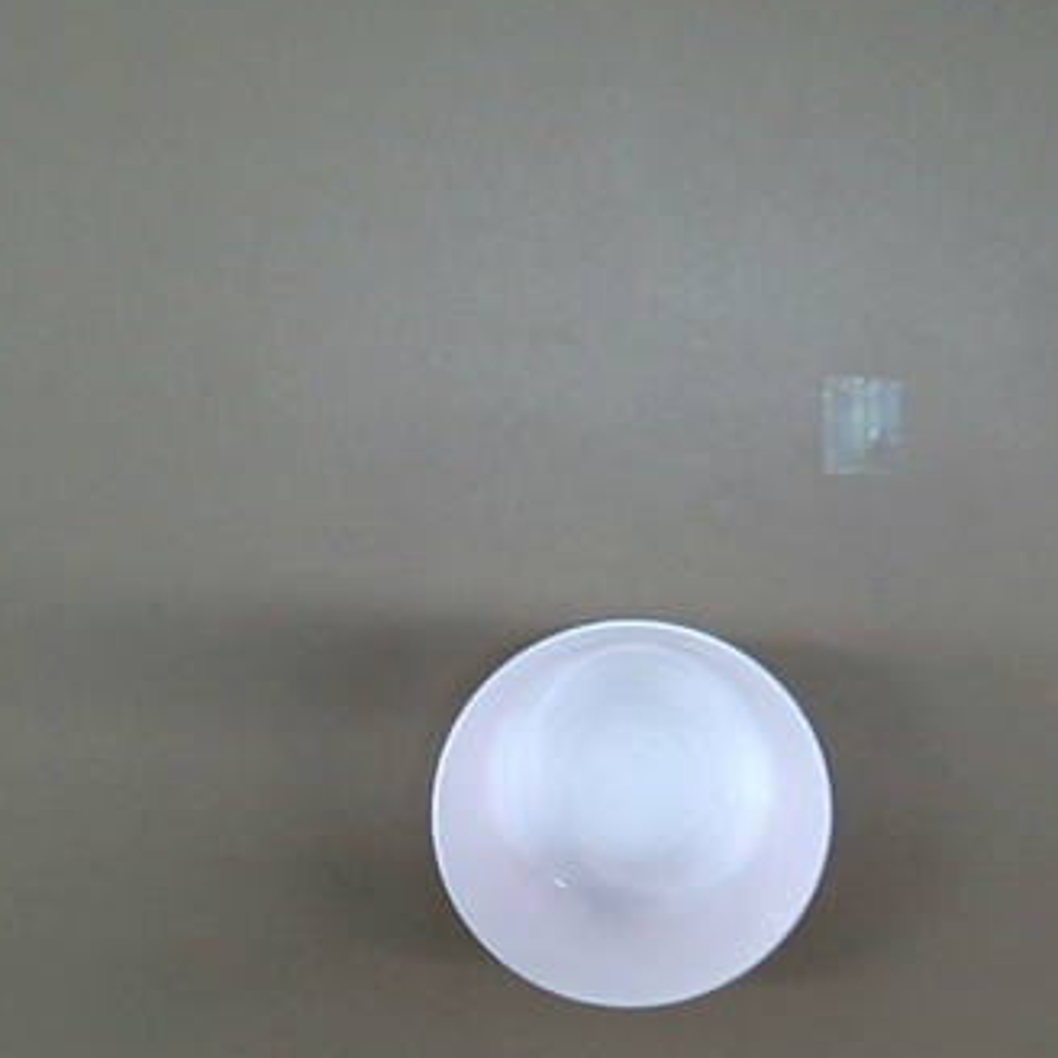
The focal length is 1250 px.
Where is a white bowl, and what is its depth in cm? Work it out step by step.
Position in the image: (627, 791)
Edges: (433, 812), (830, 812)
Apparent size = 830 - 433 = 397 px
Actual size ≈ 12.1 cm
Depth = focal length × actual size / apparent size = 1250 × 12.1 / 397 = 38.1 cm
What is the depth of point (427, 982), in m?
0.428
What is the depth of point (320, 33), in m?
0.383
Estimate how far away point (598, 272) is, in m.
0.394
